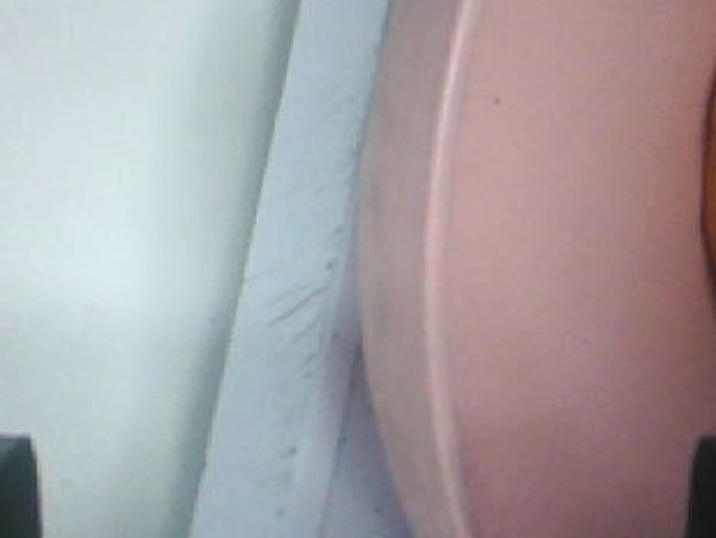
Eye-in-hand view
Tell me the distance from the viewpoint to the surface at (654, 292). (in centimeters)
About 21.5 centimeters from the camera.
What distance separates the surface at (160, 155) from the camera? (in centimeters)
21.6 centimeters.
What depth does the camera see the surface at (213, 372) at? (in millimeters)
Depth: 228 millimeters.
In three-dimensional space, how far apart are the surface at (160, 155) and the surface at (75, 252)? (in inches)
Straight line: 0.9 inches.
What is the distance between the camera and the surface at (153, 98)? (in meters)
It's 0.213 meters away.
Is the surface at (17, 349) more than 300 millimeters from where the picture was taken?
No.
